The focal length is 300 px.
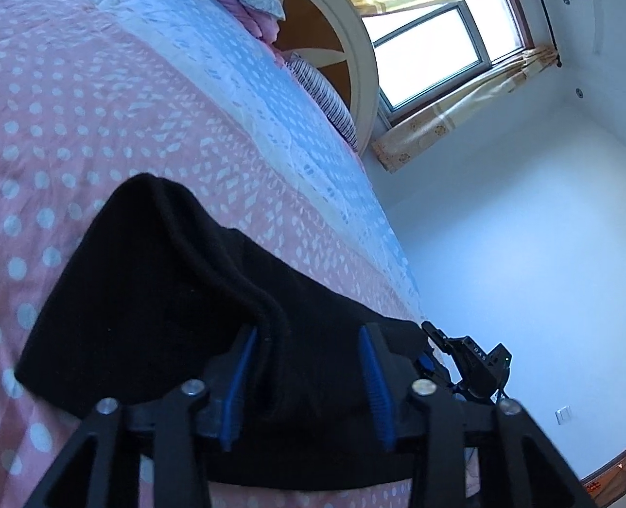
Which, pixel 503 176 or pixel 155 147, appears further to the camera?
pixel 503 176

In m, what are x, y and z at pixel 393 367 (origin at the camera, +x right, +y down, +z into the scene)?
(0.026, 0.036, 0.088)

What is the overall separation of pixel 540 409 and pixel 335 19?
8.070 feet

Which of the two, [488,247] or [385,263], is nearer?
[385,263]

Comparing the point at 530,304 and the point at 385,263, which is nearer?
the point at 385,263

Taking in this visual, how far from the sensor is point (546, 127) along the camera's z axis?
1802 millimetres

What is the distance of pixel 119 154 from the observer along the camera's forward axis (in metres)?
0.16

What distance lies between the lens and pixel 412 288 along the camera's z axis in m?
0.92

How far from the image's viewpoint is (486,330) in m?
1.53

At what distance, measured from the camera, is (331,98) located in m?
1.46

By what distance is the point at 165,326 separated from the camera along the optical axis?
12.5 cm

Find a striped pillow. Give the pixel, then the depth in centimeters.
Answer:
[323,93], 142.8 centimeters

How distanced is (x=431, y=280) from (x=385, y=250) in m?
1.27

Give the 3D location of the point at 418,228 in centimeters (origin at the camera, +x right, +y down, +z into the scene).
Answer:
(81.8, -20.3, 221.7)

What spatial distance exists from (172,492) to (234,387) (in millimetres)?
38

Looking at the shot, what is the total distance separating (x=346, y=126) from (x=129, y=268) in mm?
1608

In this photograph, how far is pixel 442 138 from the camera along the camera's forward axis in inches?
78.63

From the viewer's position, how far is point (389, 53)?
5.434 ft
